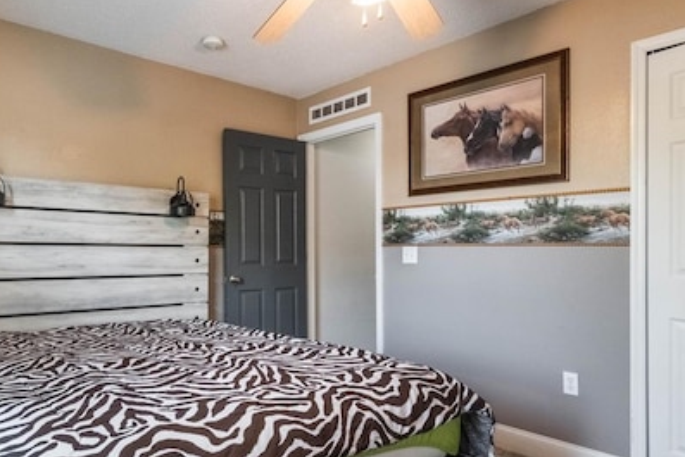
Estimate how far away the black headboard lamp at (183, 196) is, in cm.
336.5
